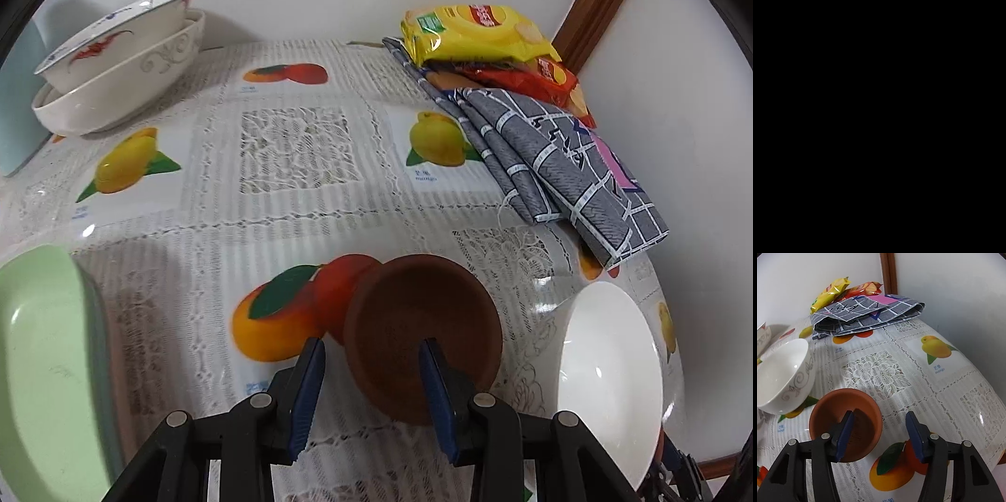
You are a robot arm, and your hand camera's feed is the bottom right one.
For this image, determine the depth of the spot at 844,401.
1) 0.065 meters 2) 0.115 meters 3) 0.021 meters 4) 0.037 meters
2) 0.115 meters
How far away from the viewer does the spot at 936,315 sit?
1) 0.334 meters 2) 0.177 meters
1) 0.334 meters
Is the spot at 880,457 nearer the camera than the white bowl @ 780,376, or is it the reverse?
1) the spot at 880,457 2) the white bowl @ 780,376
1) the spot at 880,457
Tell me the distance from the viewpoint to the spot at 875,438.
1) 0.040 meters 2) 0.087 meters
2) 0.087 meters
For the log: distance between the spot at 875,438 and the white bowl @ 780,376?
1) 0.129 meters 2) 0.417 meters 3) 0.282 meters 4) 0.191 meters
4) 0.191 meters
Tell me the distance between the brown clay bowl @ 839,406 and the spot at 920,444.
1) 0.008 meters 2) 0.040 meters 3) 0.018 meters 4) 0.087 meters
4) 0.087 meters
